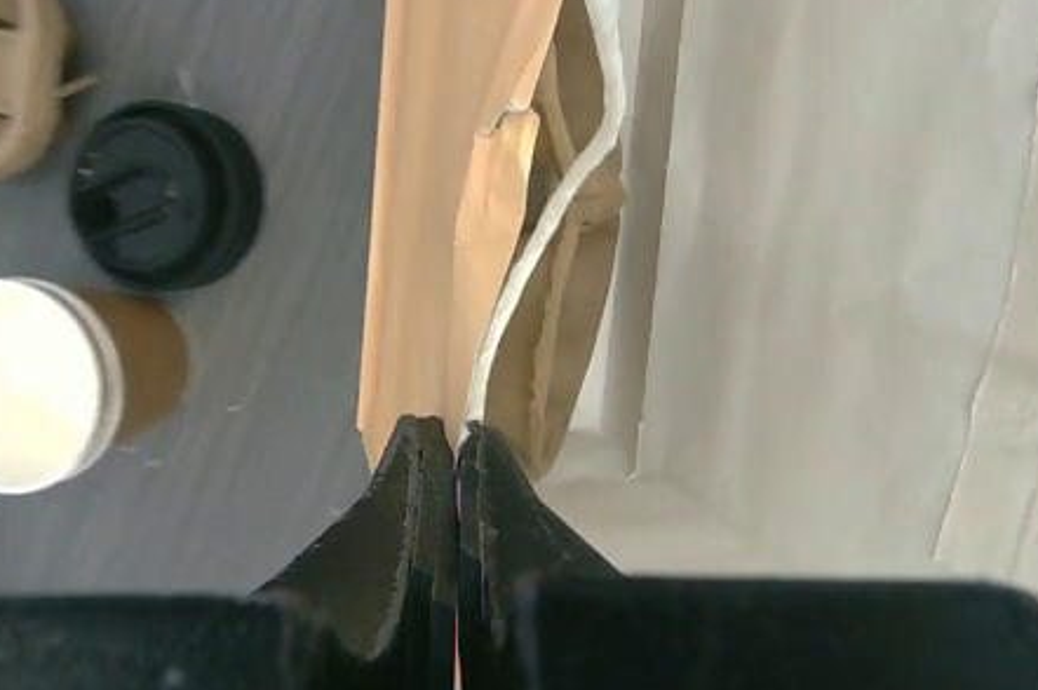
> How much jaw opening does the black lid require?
roughly 0.086 metres
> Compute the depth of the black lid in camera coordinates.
It's roughly 0.415 metres from the lens.
